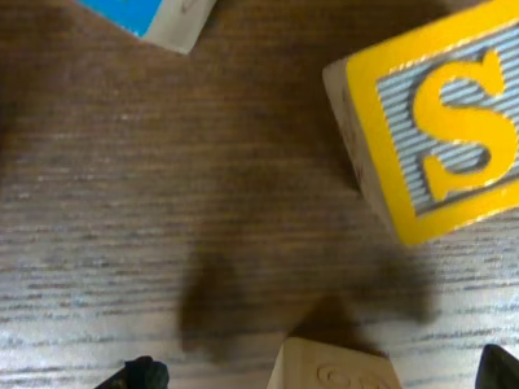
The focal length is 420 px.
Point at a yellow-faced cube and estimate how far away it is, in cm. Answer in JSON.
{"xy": [449, 97], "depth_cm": 6.1}
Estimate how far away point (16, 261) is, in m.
0.097
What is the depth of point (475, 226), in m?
0.101
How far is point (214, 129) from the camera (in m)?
0.090
